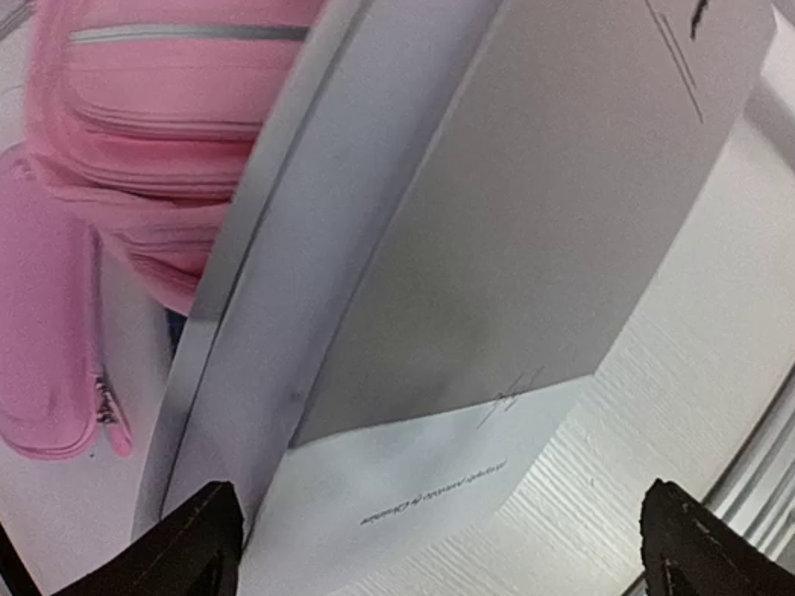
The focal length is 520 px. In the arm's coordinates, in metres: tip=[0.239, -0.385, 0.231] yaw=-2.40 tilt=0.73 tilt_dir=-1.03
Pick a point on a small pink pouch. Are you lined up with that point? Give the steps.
Small pink pouch: at (52, 401)
Going straight down, the gripper lands at: (385, 428)
Offset right in the image ≈ -0.212 m
Offset up in the image ≈ 0.001 m
Image right, in the arm's axes = (cos(yaw), sin(yaw)) = (cos(-2.40), sin(-2.40)) = (-0.737, -0.675)
Image up, in the arm's axes = (-sin(yaw), cos(yaw)) = (0.675, -0.737)
Move = offset right * image right + offset up * image up = -0.212 * (-0.737, -0.675) + 0.001 * (0.675, -0.737) = (0.157, 0.142) m
Goal = tip + move = (0.239, -0.385) + (0.157, 0.142) = (0.396, -0.243) m
Distance to move = sqrt(0.157^2 + 0.142^2) = 0.212 m
Lined up (within 0.02 m)? 0.212 >= 0.02, so no
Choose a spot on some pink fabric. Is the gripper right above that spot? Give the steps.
Pink fabric: at (143, 128)
Going straight down, the gripper lands at: (385, 428)
Offset right in the image ≈ -0.137 m
Offset up in the image ≈ 0.146 m
Image right, in the arm's axes = (cos(yaw), sin(yaw)) = (cos(-2.40), sin(-2.40)) = (-0.737, -0.675)
Image up, in the arm's axes = (-sin(yaw), cos(yaw)) = (0.675, -0.737)
Move = offset right * image right + offset up * image up = -0.137 * (-0.737, -0.675) + 0.146 * (0.675, -0.737) = (0.200, -0.015) m
Goal = tip + move = (0.239, -0.385) + (0.200, -0.015) = (0.439, -0.400) m
Distance to move = sqrt(0.200^2 + (-0.015)^2) = 0.201 m
Lined up (within 0.02 m)? 0.201 >= 0.02, so no
